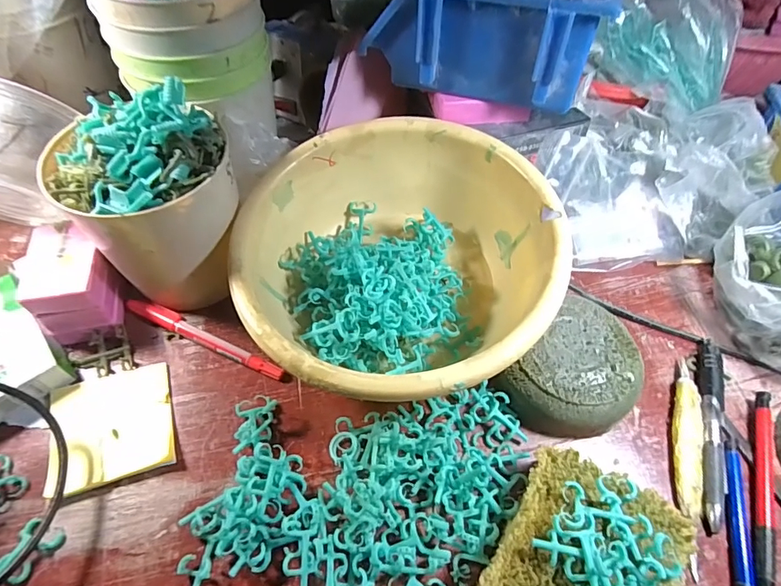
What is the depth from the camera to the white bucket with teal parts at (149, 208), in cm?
32.4
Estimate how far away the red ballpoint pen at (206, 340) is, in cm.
34.7
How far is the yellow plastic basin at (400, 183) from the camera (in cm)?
33.7
